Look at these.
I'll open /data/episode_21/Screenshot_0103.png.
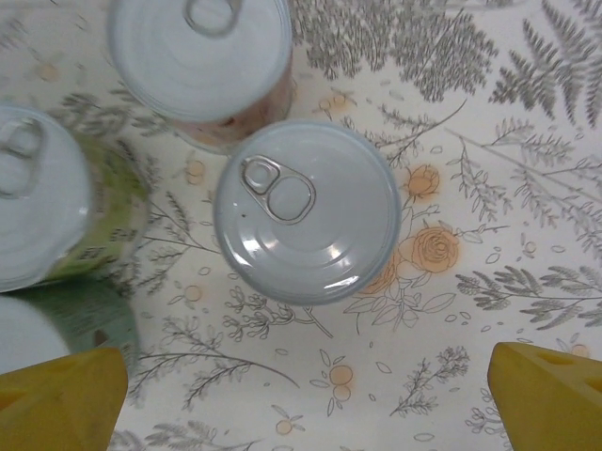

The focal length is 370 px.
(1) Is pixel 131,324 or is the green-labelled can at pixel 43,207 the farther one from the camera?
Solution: pixel 131,324
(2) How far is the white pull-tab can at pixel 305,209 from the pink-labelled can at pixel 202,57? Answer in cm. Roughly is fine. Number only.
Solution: 7
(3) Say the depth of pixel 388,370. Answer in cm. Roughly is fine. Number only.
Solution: 21
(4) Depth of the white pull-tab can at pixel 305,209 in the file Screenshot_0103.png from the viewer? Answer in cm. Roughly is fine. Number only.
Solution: 15
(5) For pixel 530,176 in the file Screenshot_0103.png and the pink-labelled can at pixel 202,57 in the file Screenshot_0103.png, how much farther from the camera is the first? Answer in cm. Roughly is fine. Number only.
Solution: 7
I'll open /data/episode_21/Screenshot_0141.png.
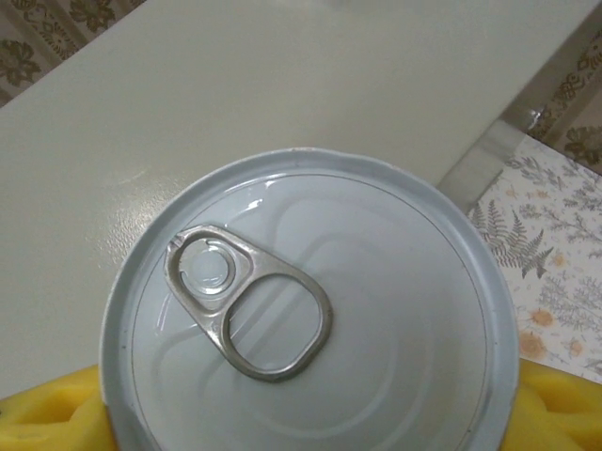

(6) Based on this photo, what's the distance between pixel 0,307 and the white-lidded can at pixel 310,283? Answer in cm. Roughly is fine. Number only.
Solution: 15
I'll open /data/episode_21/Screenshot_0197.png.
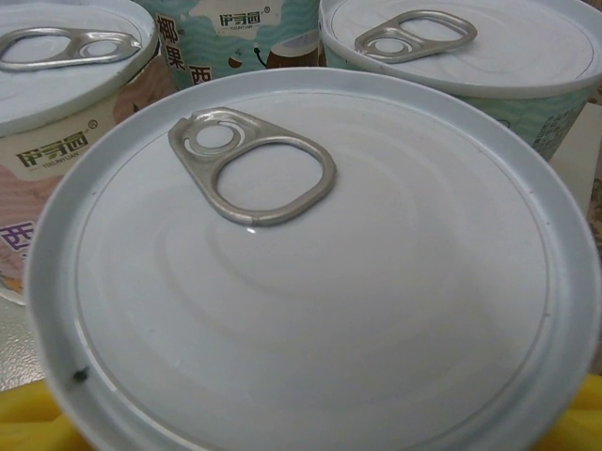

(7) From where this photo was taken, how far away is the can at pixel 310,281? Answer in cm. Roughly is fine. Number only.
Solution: 5
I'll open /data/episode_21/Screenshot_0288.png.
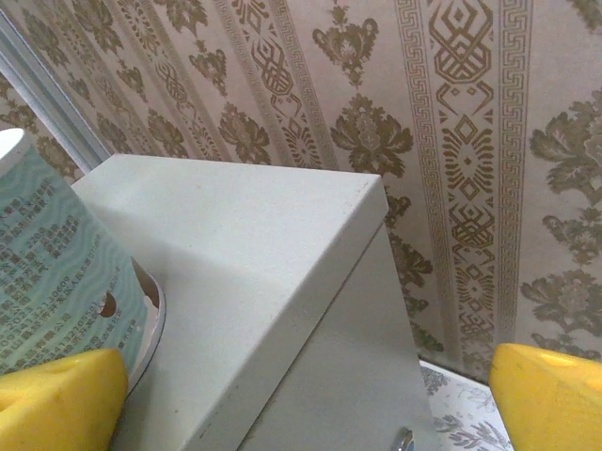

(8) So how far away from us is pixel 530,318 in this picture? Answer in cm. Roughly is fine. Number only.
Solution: 31
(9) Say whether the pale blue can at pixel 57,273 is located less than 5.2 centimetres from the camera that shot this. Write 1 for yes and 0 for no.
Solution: 0
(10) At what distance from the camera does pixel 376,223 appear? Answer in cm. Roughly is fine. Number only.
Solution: 14
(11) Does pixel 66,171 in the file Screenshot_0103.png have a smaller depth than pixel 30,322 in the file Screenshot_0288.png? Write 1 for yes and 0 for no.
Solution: 0
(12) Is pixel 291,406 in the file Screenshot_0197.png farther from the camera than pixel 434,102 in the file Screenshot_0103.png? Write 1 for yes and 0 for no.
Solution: 0
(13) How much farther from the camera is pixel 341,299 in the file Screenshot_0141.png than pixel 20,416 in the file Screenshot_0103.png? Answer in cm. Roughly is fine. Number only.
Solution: 2
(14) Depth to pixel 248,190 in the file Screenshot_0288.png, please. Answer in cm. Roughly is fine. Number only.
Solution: 16
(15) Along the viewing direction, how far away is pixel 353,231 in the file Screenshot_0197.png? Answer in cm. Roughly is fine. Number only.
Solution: 5
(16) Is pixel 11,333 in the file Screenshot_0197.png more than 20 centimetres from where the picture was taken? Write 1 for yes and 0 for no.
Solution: 0
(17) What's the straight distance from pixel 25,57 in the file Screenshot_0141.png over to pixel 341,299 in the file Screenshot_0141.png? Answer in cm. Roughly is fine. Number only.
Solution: 66
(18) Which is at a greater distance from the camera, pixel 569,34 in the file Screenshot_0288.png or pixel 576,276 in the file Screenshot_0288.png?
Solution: pixel 576,276 in the file Screenshot_0288.png
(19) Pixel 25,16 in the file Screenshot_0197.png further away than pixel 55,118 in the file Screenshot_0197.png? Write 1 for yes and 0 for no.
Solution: 1
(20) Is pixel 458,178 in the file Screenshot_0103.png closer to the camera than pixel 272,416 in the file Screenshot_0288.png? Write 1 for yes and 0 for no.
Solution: 0
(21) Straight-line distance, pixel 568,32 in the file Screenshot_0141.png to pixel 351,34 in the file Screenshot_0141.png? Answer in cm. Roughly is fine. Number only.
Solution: 10
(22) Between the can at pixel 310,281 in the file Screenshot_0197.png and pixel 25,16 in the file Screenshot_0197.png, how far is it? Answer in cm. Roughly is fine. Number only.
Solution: 11
